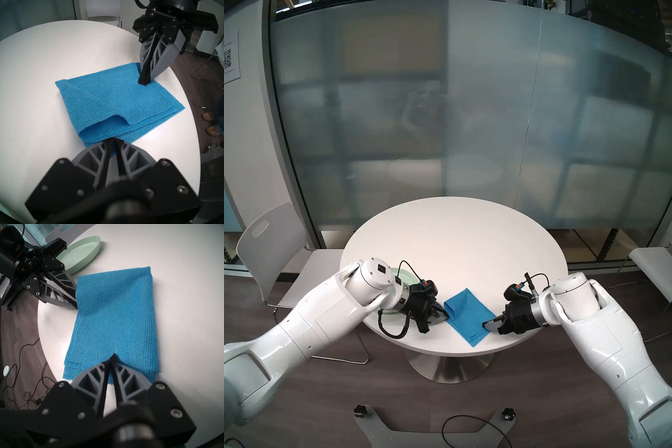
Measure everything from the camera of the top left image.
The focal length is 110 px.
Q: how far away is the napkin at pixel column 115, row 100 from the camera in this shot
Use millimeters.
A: 158 mm
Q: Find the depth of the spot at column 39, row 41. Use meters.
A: 0.302 m
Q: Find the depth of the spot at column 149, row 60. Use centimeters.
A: 16.3 cm
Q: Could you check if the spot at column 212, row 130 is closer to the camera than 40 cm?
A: no
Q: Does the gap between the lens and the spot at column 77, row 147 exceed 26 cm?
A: no
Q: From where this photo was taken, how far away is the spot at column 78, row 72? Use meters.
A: 0.199 m
